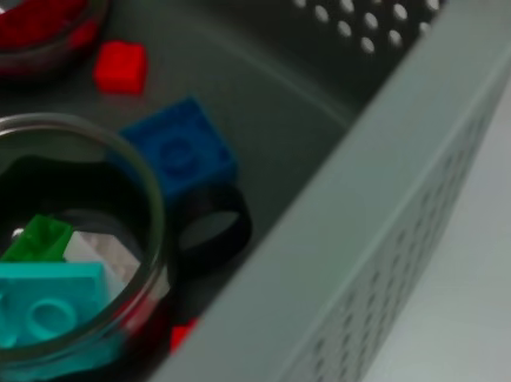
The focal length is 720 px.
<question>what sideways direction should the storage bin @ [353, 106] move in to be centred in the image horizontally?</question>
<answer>left</answer>
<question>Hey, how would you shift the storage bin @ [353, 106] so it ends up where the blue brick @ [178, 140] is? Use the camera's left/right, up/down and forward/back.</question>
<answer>left: 61 millimetres, then down: 16 millimetres, then back: 17 millimetres</answer>
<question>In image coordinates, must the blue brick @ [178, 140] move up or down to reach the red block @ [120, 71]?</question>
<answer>up</answer>
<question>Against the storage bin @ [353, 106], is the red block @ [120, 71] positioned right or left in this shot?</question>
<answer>left</answer>
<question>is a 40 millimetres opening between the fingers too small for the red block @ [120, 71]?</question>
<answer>no</answer>
